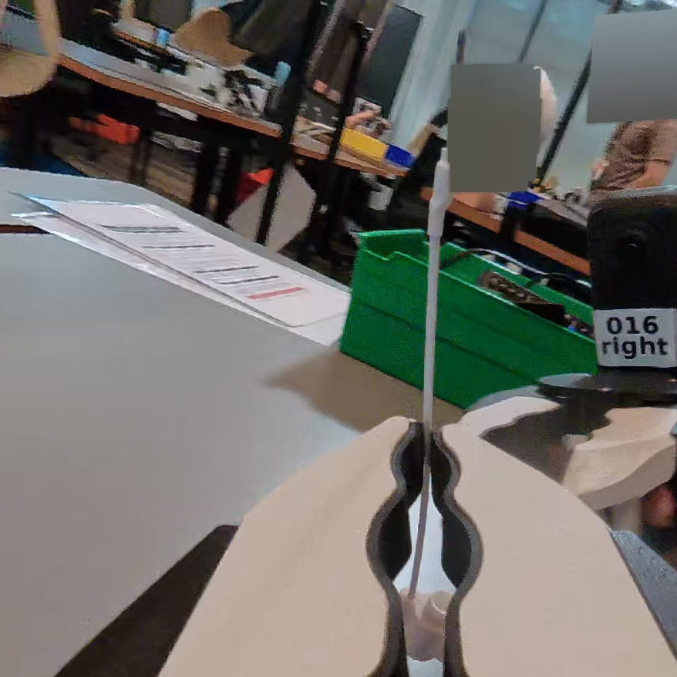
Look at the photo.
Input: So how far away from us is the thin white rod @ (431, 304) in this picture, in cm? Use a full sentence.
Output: The range from the camera to the thin white rod @ (431, 304) is 14.6 cm.
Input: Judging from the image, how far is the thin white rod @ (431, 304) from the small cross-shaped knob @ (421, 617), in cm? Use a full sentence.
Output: The distance from the thin white rod @ (431, 304) to the small cross-shaped knob @ (421, 617) is 15.5 cm.
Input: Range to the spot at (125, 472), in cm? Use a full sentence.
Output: From the viewpoint of this photo, the spot at (125, 472) is 30.7 cm away.
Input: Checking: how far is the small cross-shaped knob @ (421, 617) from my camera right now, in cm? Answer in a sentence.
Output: The camera's distance to the small cross-shaped knob @ (421, 617) comes out to 23.9 cm.
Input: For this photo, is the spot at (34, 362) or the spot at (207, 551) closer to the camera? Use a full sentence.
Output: Of the two, the spot at (34, 362) and the spot at (207, 551), the one nearest the camera is the spot at (207, 551).
